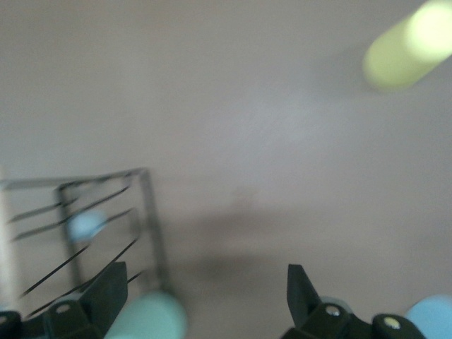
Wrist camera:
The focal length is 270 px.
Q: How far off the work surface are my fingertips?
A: I'd estimate 21.1 cm.
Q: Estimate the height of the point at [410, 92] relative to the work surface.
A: It's 0.0 cm up.
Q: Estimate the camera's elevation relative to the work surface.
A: The camera is at 37.3 cm.
